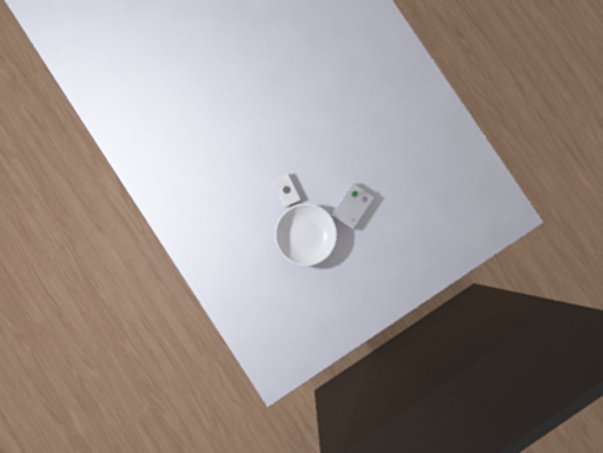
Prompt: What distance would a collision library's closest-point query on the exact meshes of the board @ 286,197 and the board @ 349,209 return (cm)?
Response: roughly 8 cm

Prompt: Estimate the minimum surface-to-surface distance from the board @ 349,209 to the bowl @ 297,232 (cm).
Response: roughly 1 cm

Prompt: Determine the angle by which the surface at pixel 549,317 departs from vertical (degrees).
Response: roughly 0 deg

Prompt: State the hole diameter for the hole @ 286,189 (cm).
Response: roughly 2 cm

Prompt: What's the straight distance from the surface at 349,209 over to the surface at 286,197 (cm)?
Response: roughly 14 cm

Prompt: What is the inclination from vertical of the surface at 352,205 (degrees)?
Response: roughly 90 deg

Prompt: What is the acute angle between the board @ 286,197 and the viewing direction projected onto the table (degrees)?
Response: roughly 30 deg

